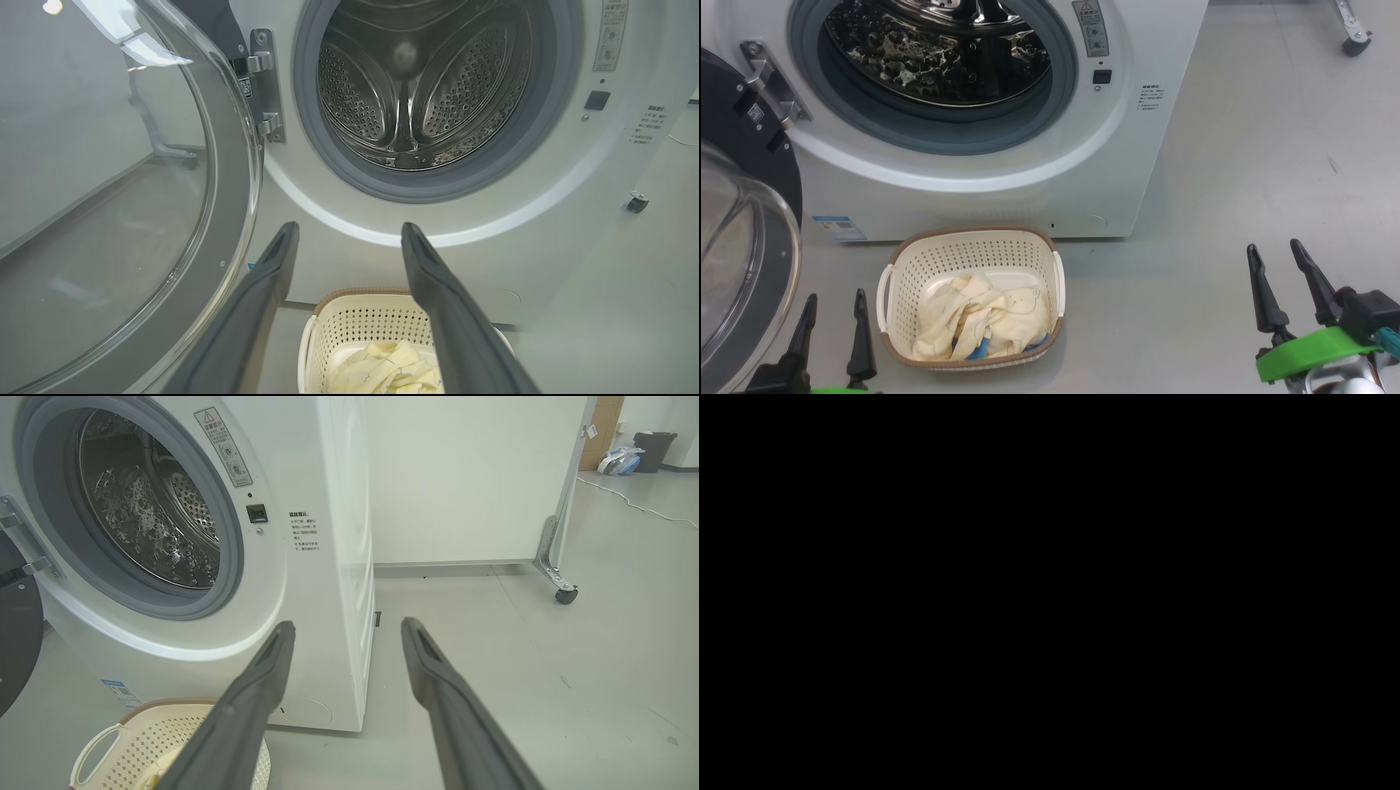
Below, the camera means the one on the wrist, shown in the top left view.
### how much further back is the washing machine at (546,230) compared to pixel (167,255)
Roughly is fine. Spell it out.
fourteen centimetres

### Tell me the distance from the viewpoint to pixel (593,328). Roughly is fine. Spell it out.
fifty-five centimetres

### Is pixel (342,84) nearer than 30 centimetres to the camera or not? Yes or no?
no

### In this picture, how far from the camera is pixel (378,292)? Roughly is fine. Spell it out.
forty-seven centimetres

